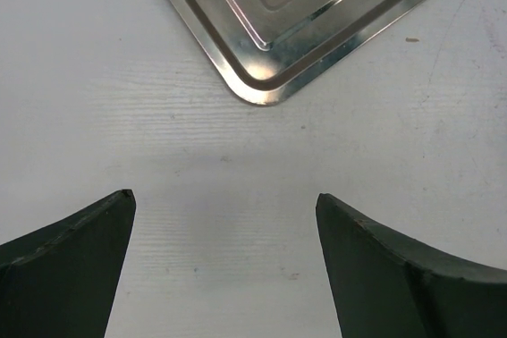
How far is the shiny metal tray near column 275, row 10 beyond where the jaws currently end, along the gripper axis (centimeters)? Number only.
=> 19.8
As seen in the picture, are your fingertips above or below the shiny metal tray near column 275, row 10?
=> below
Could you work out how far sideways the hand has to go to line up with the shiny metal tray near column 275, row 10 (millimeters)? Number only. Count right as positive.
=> 36
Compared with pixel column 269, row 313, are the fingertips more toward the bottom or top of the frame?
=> top
